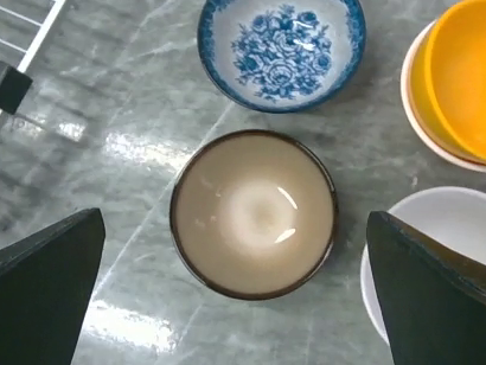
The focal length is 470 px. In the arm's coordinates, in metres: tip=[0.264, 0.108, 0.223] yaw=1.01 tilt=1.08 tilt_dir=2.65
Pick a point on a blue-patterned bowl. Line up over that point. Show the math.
Blue-patterned bowl: pixel (282, 23)
Where the gripper would land: (278, 242)
Gap right in the picture: about 0.006 m
Gap up in the picture: about 0.174 m
Picture right, in the arm's axes = (cos(yaw), sin(yaw)) = (cos(1.01), sin(1.01)) = (0.532, 0.847)
Picture up, in the arm's axes = (-sin(yaw), cos(yaw)) = (-0.847, 0.532)
Move = gap right * picture right + gap up * picture up = 0.006 * (0.532, 0.847) + 0.174 * (-0.847, 0.532) = (-0.144, 0.098) m
New position = tip + move = (0.264, 0.108) + (-0.144, 0.098) = (0.120, 0.206) m
Length of the move = sqrt((-0.144)^2 + 0.098^2) = 0.174 m
Lined up before moving (within 0.02 m)? 0.174 >= 0.02, so no
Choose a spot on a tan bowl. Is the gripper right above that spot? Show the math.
Tan bowl: pixel (254, 200)
Where the gripper would land: (278, 242)
Gap right in the picture: about -0.019 m
Gap up in the picture: about 0.032 m
Picture right, in the arm's axes = (cos(yaw), sin(yaw)) = (cos(1.01), sin(1.01)) = (0.532, 0.847)
Picture up, in the arm's axes = (-sin(yaw), cos(yaw)) = (-0.847, 0.532)
Move = gap right * picture right + gap up * picture up = -0.019 * (0.532, 0.847) + 0.032 * (-0.847, 0.532) = (-0.037, 0.001) m
New position = tip + move = (0.264, 0.108) + (-0.037, 0.001) = (0.227, 0.109) m
Length of the move = sqrt((-0.037)^2 + 0.001^2) = 0.037 m
Lined up (within 0.02 m)? 0.037 >= 0.02, so no
